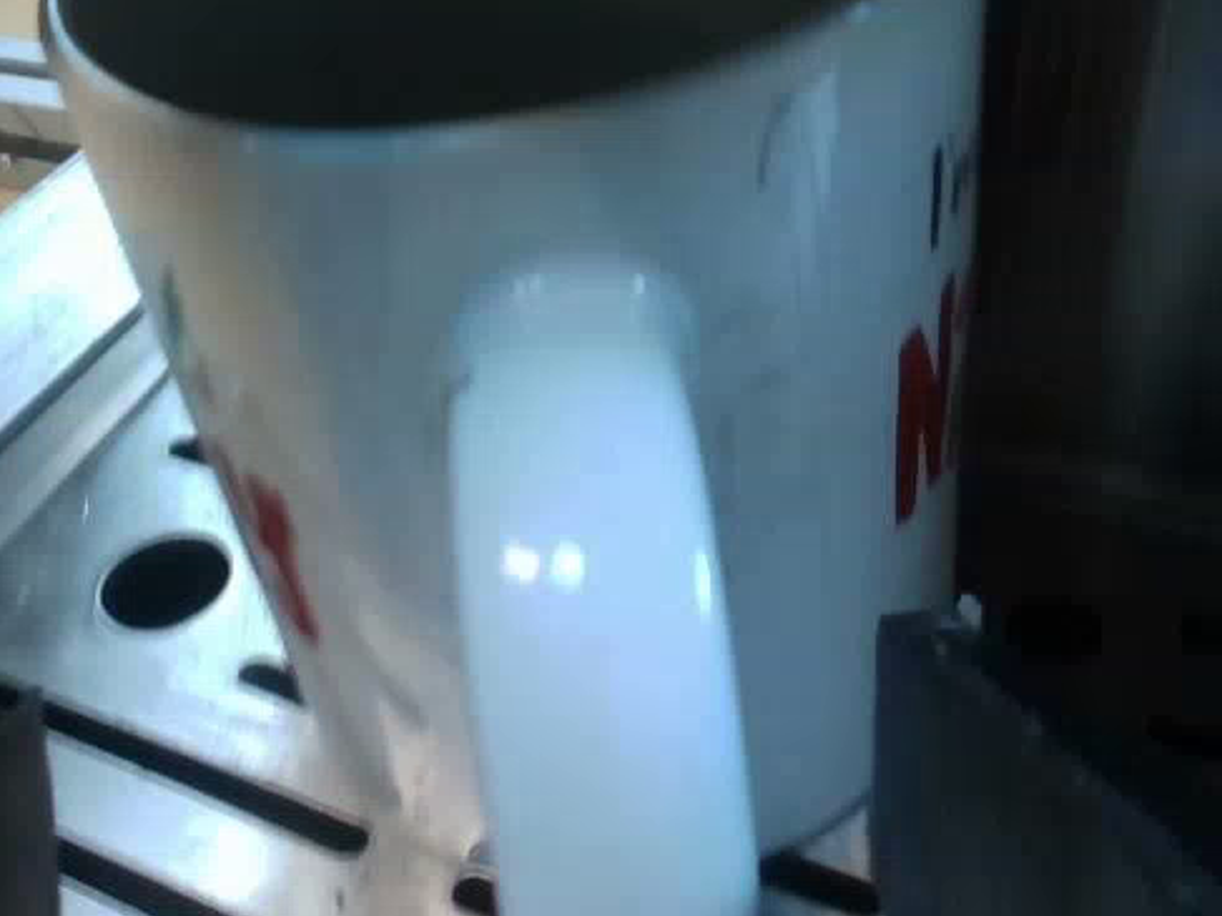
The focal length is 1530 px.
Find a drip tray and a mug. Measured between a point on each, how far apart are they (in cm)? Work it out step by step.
Drip tray: pixel (227, 869), depth ≈ 17.6 cm
Mug: pixel (528, 131), depth ≈ 10.3 cm
Gap in the image plane ≈ 7.7 cm
Depth gap = 17.6 - 10.3 = 7.3 cm
Straight-line distance = √(gap in the image plane² + depth gap²) = √(7.7² + 7.3²) = 10.6 cm
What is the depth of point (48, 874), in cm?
11.1
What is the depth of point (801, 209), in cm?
11.4
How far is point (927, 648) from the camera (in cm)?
10.5
